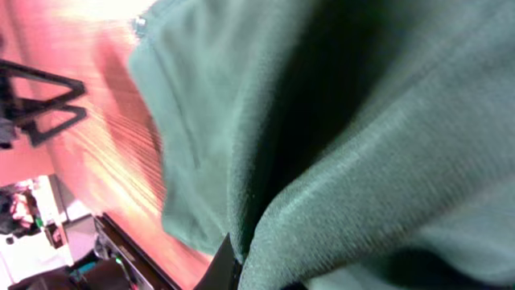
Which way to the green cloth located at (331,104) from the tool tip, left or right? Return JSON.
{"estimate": "right"}

